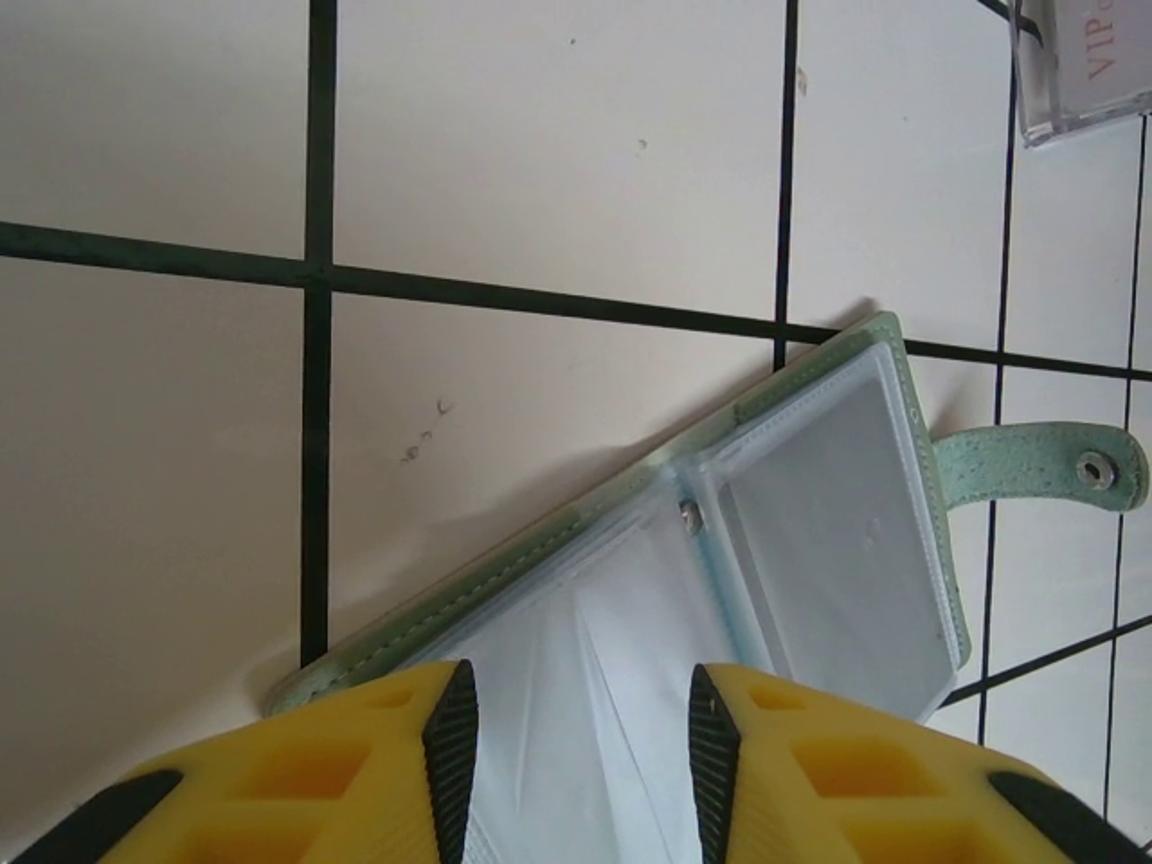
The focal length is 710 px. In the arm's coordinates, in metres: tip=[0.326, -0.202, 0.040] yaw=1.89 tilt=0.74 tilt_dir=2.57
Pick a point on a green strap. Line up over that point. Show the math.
Green strap: at (1086, 463)
Where the gripper would land: (480, 639)
Error right in the image ~ 0.149 m
Error up in the image ~ 0.026 m
Image right, in the arm's axes = (cos(yaw), sin(yaw)) = (cos(1.89), sin(1.89)) = (-0.314, 0.949)
Image up, in the arm's axes = (-sin(yaw), cos(yaw)) = (-0.949, -0.314)
Move = error right * image right + error up * image up = 0.149 * (-0.314, 0.949) + 0.026 * (-0.949, -0.314) = (-0.071, 0.133) m
Goal = tip + move = (0.326, -0.202) + (-0.071, 0.133) = (0.255, -0.069) m
Distance to move = sqrt((-0.071)**2 + 0.133**2) = 0.151 m
Lined up before the move (within 0.02 m)? 0.151 >= 0.02, so no
